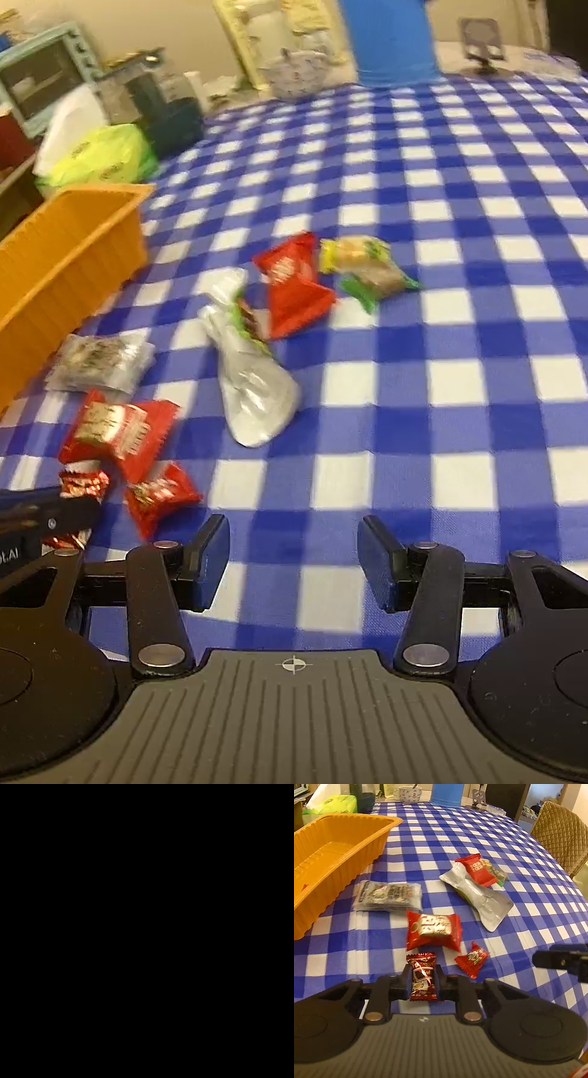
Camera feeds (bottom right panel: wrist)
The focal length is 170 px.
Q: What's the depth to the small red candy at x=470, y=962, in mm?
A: 176 millimeters
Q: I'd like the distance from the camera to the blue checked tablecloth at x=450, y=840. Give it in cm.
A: 34.1 centimeters
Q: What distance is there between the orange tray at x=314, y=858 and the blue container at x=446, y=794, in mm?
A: 529 millimeters
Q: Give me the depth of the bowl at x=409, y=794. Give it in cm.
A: 44.8 centimeters
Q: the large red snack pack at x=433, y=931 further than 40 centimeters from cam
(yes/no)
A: no
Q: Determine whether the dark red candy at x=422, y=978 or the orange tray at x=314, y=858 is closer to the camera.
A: the dark red candy
